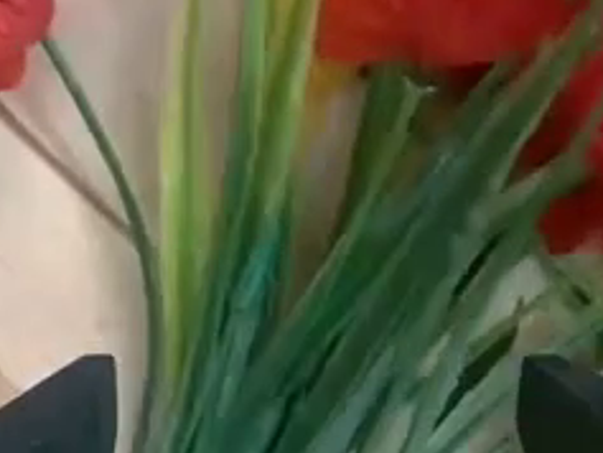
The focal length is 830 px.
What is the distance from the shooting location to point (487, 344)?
14.4cm

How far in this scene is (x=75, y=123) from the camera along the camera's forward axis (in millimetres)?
140

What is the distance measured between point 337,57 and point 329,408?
0.059m

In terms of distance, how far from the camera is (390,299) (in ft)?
0.446

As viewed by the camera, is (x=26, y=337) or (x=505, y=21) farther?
(x=26, y=337)

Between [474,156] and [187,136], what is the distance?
0.159ft

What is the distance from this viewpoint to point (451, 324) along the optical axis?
0.140m

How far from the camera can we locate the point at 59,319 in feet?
0.475

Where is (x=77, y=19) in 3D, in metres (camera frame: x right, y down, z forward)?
(-0.038, -0.035, 0.138)

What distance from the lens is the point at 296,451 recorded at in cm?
14.1

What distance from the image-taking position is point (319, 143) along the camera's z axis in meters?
0.144

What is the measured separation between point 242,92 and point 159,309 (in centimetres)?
4.0

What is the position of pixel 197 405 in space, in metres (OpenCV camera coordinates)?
(-0.018, 0.031, 0.141)

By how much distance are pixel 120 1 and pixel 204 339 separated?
5.9cm

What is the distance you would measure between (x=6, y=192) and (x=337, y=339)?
0.062m

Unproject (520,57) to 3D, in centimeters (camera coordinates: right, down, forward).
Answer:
(3.2, -2.5, 12.2)

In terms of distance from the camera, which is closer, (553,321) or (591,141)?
(591,141)

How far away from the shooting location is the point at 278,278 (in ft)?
0.471

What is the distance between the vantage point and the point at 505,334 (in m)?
0.144

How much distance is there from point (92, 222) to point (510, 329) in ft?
0.246
